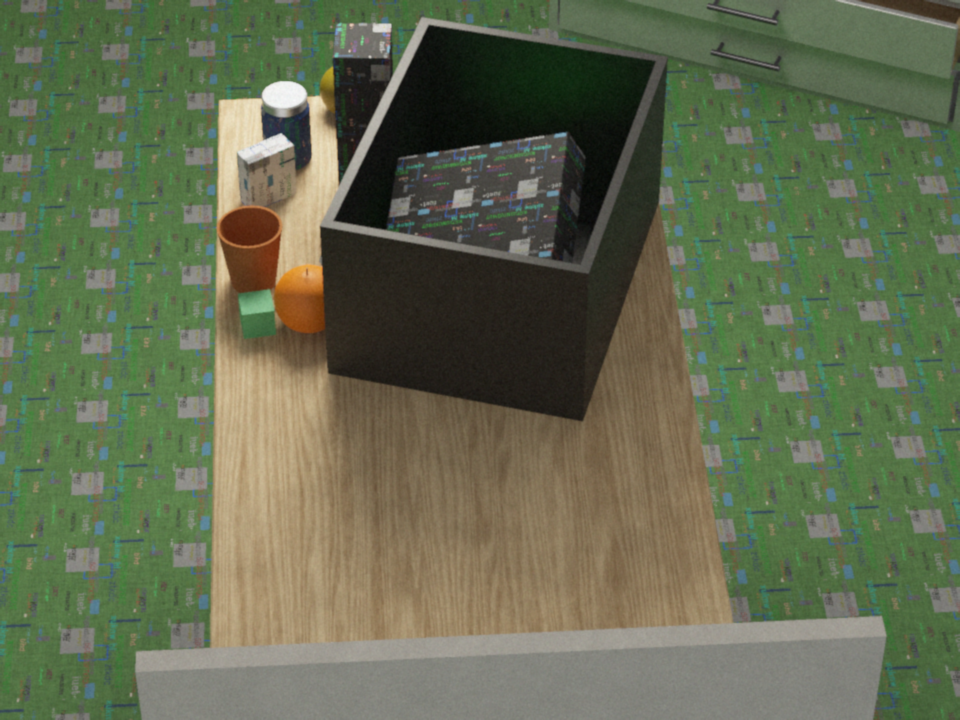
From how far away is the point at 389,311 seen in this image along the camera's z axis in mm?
2908

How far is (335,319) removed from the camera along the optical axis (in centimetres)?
293.9

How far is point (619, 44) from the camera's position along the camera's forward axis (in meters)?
4.724

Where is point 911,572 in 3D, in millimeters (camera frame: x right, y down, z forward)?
(623, 307, 3795)

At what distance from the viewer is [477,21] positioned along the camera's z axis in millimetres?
4785

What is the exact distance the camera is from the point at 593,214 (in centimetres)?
320.3

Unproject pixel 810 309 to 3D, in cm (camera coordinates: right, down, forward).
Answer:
(53.0, -8.1, 421.1)

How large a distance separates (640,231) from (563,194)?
0.219 metres

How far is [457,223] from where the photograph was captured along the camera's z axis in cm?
295.2

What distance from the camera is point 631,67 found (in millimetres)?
3085

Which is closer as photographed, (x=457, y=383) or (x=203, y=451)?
(x=457, y=383)

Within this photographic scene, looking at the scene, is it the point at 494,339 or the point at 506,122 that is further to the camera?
the point at 506,122

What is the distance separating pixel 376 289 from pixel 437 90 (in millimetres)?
391

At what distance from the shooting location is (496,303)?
112.49 inches

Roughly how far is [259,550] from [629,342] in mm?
523

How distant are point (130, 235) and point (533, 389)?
157.0cm

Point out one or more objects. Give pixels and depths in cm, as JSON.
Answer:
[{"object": "box", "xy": [266, 172], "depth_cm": 318.5}, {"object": "cup", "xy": [251, 247], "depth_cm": 303.5}]

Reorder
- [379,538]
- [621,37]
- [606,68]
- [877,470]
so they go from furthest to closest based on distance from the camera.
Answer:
1. [621,37]
2. [877,470]
3. [606,68]
4. [379,538]
